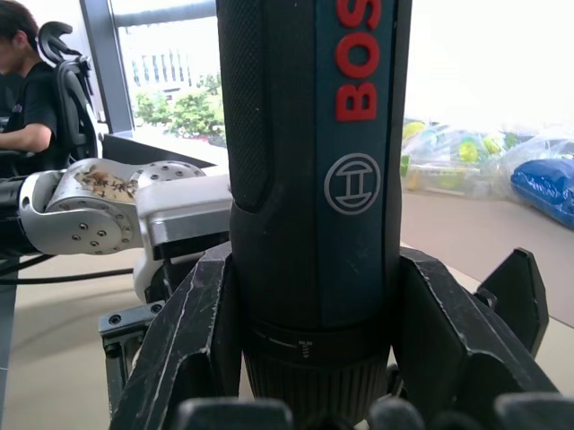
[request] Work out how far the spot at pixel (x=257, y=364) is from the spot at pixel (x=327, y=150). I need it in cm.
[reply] 5.3
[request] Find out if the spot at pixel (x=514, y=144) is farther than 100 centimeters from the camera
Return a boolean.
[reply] False
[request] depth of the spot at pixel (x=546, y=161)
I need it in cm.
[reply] 46.8
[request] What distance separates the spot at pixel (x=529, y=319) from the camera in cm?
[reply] 12.3
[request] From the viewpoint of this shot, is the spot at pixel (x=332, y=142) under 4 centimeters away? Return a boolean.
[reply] False
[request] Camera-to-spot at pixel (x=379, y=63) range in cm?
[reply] 6.0
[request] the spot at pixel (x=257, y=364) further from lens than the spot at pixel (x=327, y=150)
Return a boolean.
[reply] True
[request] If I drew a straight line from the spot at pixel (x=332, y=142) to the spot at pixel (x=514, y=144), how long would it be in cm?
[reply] 58.3
